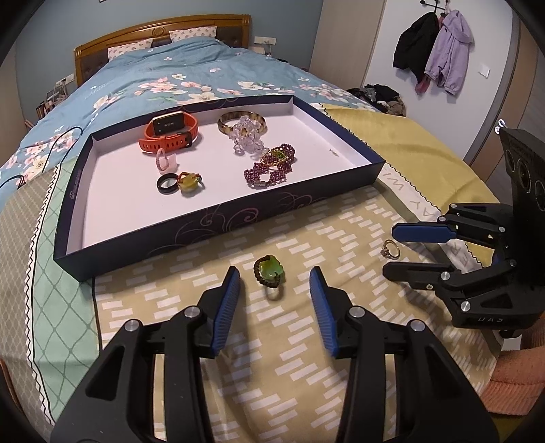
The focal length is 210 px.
The depth of point (228, 84) is 69.1 cm.
The distance from point (348, 334) to point (155, 321) is 10.6 cm.
Point (261, 63) appears at a camera distance of 102.5 cm.
The camera sees point (395, 170) at a depth of 24.7 cm.
